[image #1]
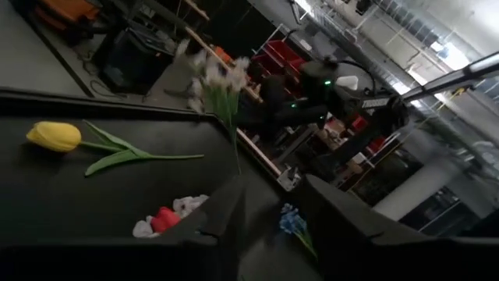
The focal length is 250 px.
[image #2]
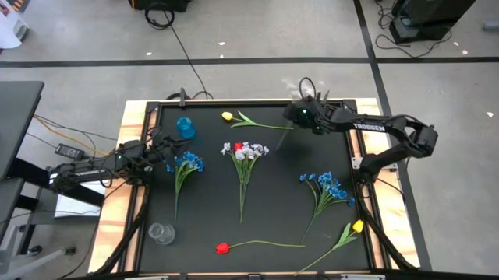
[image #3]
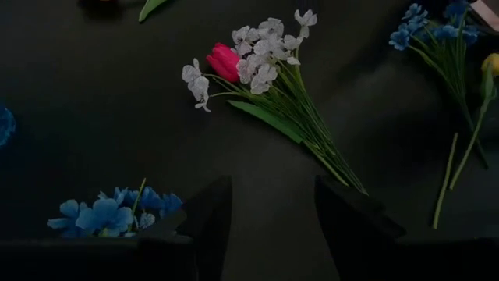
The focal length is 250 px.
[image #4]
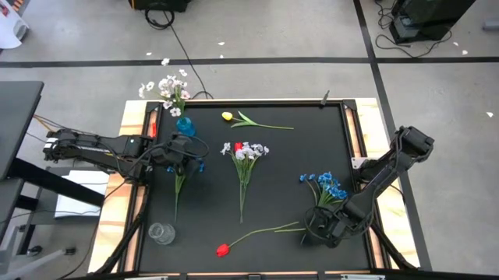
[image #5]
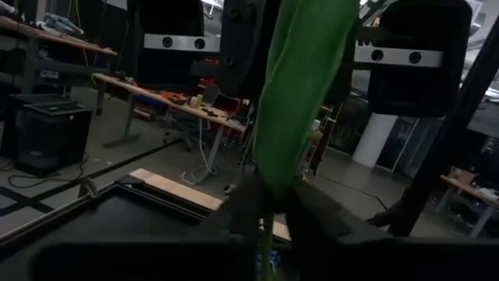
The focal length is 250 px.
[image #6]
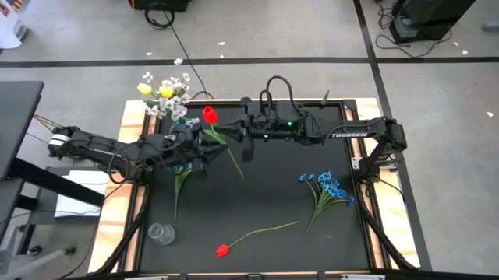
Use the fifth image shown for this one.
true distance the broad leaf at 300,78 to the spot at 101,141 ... 11.4 feet
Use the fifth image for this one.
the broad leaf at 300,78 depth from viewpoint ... 0.3 feet
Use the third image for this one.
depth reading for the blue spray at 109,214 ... 0.7 feet
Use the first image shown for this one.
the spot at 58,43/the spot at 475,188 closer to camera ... The spot at 58,43
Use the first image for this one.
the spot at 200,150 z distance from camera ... 1.9 feet
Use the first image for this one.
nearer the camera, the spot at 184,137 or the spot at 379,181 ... The spot at 184,137
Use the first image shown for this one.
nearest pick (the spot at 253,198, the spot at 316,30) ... The spot at 253,198
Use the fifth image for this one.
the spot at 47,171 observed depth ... 6.9 feet
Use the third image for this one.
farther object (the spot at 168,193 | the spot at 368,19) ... The spot at 368,19
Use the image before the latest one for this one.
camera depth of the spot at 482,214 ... 12.7 feet
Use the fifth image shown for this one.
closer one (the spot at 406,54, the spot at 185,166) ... The spot at 406,54
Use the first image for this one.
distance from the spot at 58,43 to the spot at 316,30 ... 13.0 feet
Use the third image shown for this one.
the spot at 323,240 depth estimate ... 1.0 feet
